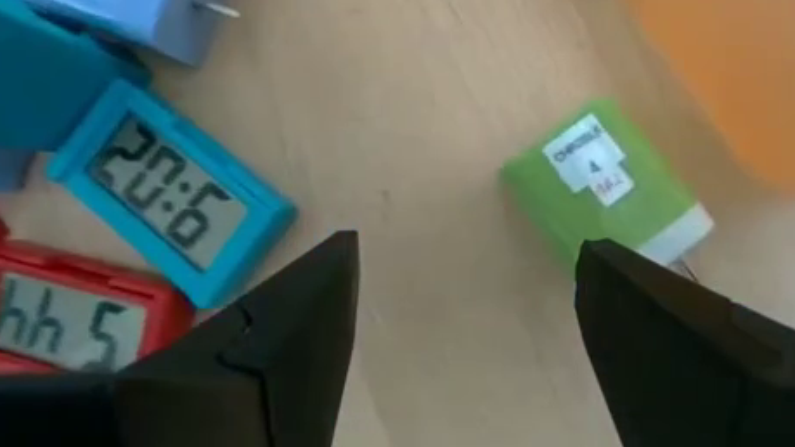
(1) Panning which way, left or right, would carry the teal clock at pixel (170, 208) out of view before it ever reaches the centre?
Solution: right
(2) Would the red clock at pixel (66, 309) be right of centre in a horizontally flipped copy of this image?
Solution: yes
